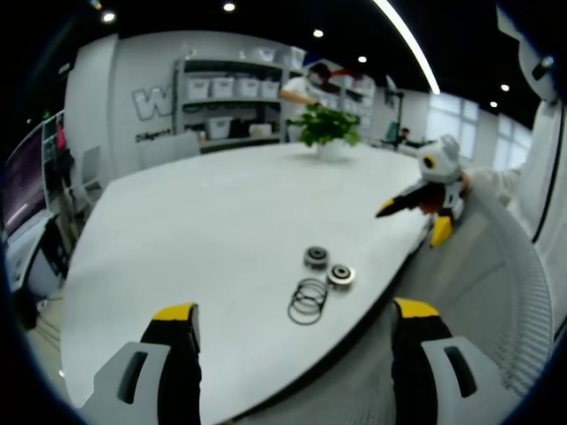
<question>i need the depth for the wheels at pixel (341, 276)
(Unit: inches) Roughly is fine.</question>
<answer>Estimated at 10 inches.</answer>
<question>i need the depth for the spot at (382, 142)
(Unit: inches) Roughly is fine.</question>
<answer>Estimated at 72 inches.</answer>
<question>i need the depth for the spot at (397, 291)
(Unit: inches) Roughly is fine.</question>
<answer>Estimated at 10 inches.</answer>
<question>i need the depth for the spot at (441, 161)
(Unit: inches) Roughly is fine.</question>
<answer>Estimated at 9 inches.</answer>
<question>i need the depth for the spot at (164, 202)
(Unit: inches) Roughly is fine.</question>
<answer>Estimated at 19 inches.</answer>
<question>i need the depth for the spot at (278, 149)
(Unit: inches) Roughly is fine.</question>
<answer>Estimated at 48 inches.</answer>
